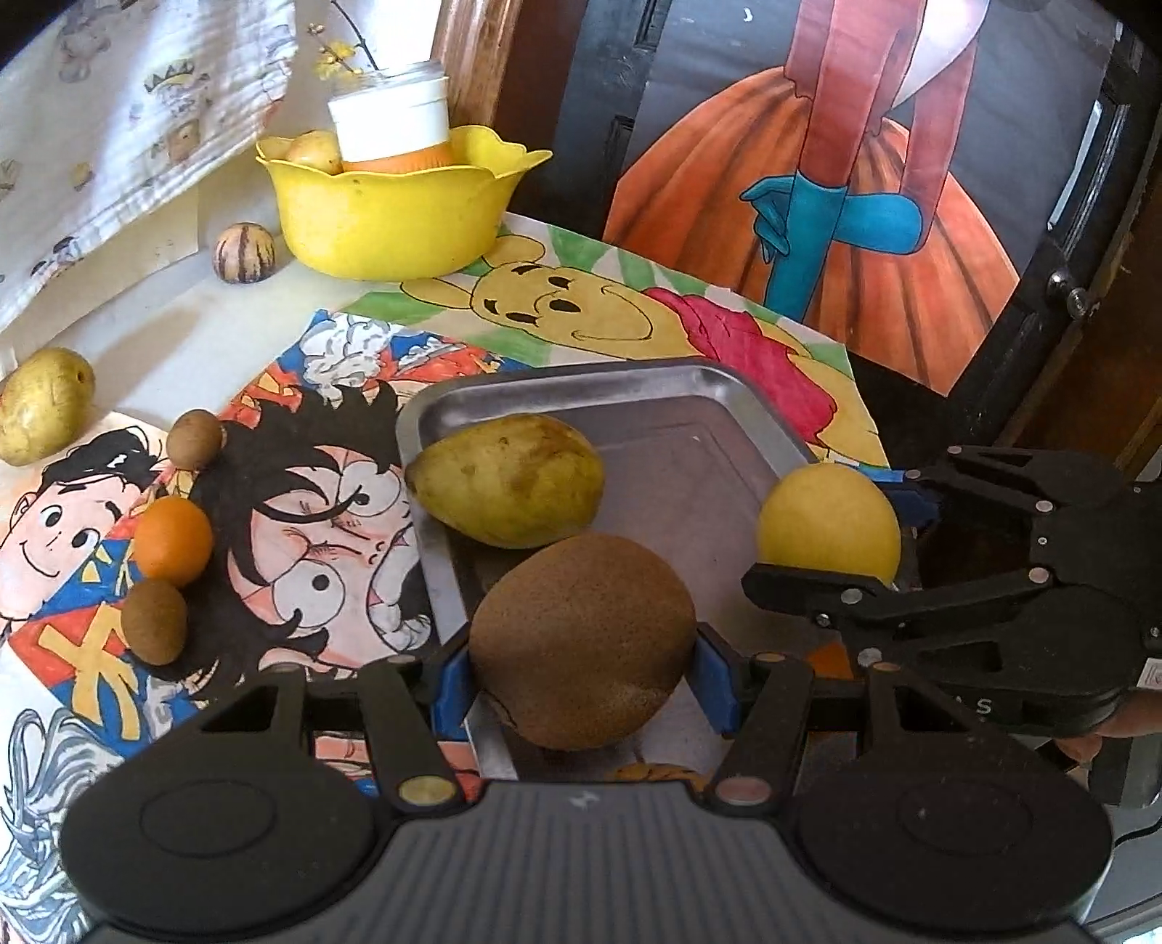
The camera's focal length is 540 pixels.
Q: Any idea how wide the brown kiwi located at <582, 637> is (cm)?
A: about 5.6 centimetres
Q: Next: the brown kiwi located at <582, 637> or the yellow lemon located at <825, 519>, which is closer to the camera?
A: the brown kiwi
Q: How much distance separates the camera from the small orange fruit located at <171, 539> (cm)?
A: about 15.1 centimetres
